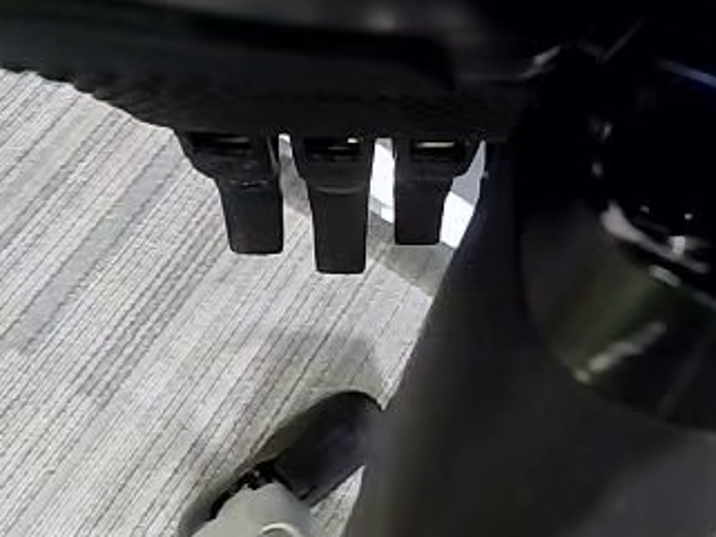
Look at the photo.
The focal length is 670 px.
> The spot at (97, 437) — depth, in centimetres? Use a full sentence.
Seen from the camera, the spot at (97, 437) lies at a depth of 60.2 cm.
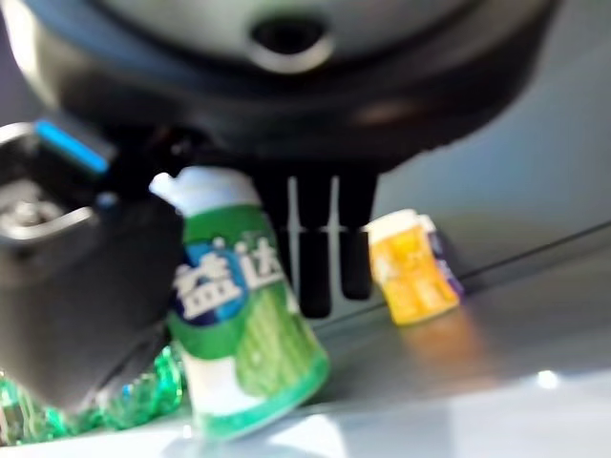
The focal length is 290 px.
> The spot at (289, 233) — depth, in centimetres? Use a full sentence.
Seen from the camera, the spot at (289, 233) lies at a depth of 11.3 cm.
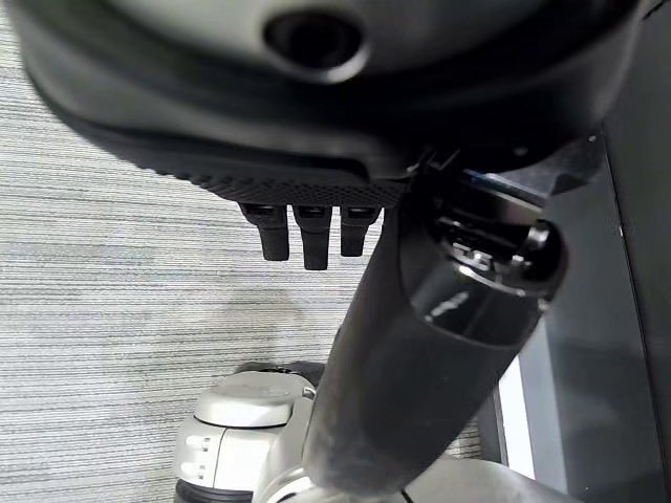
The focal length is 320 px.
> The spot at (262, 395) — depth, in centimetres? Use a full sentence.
Seen from the camera, the spot at (262, 395) lies at a depth of 26.5 cm.
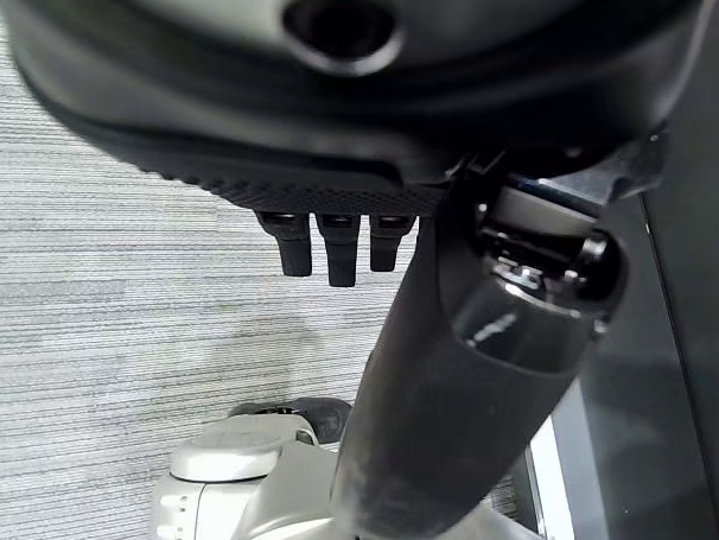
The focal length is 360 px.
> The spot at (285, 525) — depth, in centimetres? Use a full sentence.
Seen from the camera, the spot at (285, 525) lies at a depth of 15.4 cm.
